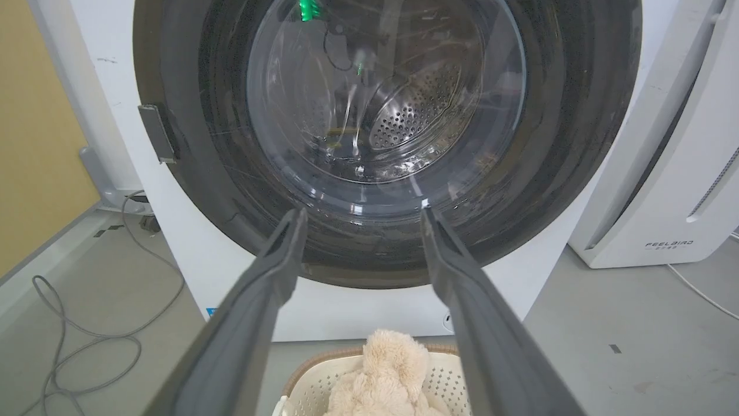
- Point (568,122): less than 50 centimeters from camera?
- yes
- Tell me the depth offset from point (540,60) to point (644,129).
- 29.3 centimeters
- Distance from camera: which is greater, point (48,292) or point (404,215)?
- point (48,292)
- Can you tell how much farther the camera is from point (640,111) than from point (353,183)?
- 17.6 centimeters
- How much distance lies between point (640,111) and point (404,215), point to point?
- 60.1 centimeters
